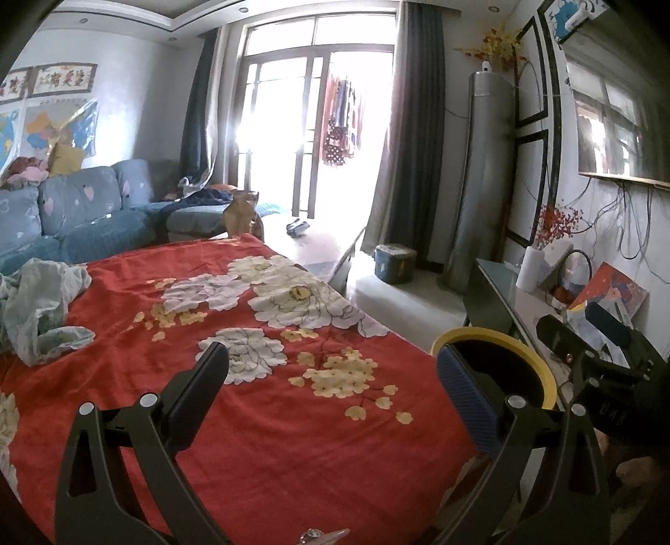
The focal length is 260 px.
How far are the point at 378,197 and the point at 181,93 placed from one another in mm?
2881

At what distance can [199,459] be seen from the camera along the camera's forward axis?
15.1 centimetres

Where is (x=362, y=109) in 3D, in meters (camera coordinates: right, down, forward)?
(0.336, -1.906, 2.506)

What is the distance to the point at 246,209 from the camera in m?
1.065

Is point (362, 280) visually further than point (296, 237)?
Yes

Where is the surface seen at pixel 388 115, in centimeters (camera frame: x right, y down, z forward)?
(45.7, -132.3, 180.0)

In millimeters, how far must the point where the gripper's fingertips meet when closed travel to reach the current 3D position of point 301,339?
211

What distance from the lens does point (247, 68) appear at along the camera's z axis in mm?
2112

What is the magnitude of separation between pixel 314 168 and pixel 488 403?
2.649 m

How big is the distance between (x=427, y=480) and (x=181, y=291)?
450 mm

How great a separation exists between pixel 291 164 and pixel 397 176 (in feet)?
3.831

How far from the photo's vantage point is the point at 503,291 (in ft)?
2.948

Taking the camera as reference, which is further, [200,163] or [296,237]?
[200,163]

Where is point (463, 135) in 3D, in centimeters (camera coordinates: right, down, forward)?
(106.4, -114.4, 168.3)

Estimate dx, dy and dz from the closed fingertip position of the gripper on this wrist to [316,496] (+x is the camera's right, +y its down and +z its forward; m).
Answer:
(-0.013, 0.132, 0.010)

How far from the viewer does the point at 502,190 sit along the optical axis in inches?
60.94

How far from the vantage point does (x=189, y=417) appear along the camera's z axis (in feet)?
0.214

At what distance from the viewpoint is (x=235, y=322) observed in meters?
0.349

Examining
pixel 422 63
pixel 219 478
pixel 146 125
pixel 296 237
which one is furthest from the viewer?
pixel 146 125

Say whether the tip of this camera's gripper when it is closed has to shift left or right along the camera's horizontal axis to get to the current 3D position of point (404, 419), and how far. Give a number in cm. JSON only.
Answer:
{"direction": "right", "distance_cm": 7.0}

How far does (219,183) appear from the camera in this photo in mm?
2500

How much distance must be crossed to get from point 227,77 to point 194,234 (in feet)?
6.391

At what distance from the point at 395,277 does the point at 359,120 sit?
191.9 cm

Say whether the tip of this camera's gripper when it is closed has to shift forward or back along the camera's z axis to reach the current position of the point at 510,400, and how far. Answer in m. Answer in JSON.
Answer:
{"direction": "back", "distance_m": 0.071}

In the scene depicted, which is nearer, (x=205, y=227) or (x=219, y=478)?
(x=219, y=478)

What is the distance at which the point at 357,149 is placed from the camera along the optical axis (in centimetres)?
273.2

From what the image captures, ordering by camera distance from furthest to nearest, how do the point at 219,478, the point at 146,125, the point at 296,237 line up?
1. the point at 146,125
2. the point at 296,237
3. the point at 219,478
